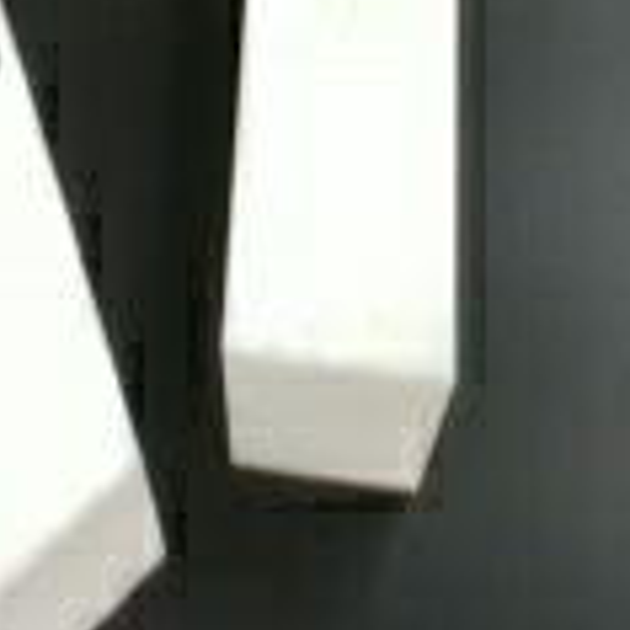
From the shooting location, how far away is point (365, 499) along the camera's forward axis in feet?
0.443

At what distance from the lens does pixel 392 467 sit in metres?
0.128

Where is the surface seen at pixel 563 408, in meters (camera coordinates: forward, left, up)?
(0.140, -0.041, -0.009)

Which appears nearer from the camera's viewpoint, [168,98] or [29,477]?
[29,477]

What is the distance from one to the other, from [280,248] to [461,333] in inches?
1.73

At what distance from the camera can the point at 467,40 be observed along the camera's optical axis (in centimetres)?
15.3

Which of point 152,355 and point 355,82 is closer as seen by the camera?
point 355,82

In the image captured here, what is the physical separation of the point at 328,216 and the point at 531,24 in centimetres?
6.2

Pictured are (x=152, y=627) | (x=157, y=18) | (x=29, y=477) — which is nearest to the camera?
(x=29, y=477)

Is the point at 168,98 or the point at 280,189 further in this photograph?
the point at 168,98

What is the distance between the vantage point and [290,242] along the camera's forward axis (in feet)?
0.360

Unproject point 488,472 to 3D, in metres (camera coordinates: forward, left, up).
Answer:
(0.137, -0.028, -0.014)

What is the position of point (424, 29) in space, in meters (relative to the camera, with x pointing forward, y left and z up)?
(0.117, -0.015, 0.023)

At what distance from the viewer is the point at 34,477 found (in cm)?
10.3

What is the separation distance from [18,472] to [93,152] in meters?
0.051

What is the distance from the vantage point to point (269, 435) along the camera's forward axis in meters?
0.125

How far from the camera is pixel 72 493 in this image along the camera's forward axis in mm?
103

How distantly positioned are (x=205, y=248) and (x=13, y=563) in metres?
0.051

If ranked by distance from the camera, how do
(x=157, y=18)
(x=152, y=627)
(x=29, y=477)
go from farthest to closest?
(x=157, y=18)
(x=152, y=627)
(x=29, y=477)

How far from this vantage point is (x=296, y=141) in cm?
11.3

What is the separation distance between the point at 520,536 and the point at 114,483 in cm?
6.5

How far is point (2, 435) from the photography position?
4.08 inches
